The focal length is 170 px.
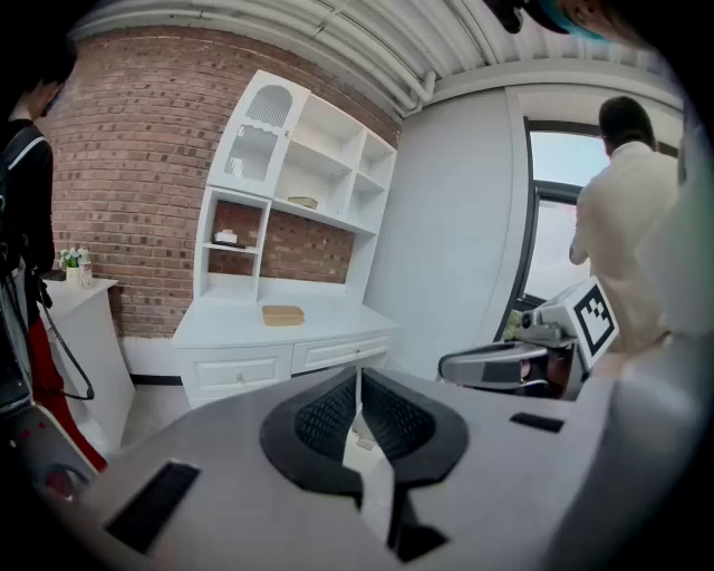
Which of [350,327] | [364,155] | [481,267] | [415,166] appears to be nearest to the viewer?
[350,327]

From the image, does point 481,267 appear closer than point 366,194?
Yes

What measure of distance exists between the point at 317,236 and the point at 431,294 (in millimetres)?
937

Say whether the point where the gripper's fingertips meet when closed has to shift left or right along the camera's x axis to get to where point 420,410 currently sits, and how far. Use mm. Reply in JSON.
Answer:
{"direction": "right", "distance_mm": 17}

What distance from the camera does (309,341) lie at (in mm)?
607

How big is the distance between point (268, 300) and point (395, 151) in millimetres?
1308

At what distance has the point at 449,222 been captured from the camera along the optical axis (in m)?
1.075

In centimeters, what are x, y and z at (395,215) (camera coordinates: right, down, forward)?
(35.1, -62.5, 144.3)

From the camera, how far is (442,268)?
1.105 meters

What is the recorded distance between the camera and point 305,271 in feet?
4.023

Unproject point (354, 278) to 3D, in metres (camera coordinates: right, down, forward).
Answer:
(-0.020, -0.048, 1.290)

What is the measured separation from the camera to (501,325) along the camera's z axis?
86.5 cm

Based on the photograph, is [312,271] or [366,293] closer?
[312,271]

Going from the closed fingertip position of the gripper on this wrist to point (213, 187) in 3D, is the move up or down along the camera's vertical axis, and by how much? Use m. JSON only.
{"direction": "up", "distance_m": 0.454}

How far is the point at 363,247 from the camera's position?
123.8cm

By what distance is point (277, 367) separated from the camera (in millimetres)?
548

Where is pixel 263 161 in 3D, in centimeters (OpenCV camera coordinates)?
(-41.7, -55.6, 59.9)

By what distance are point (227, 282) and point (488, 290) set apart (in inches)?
60.86

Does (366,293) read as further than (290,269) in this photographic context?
Yes

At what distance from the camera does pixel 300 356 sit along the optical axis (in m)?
0.598

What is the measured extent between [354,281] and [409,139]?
60.22 inches

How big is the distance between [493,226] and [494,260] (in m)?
0.213

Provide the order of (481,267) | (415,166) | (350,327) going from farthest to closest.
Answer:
(415,166) > (481,267) > (350,327)

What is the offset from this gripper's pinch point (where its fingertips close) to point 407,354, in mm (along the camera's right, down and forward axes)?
(395, 499, 1135)

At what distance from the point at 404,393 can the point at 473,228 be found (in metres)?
1.223

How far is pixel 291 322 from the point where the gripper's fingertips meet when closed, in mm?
607

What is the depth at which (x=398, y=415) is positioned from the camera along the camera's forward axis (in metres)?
0.066
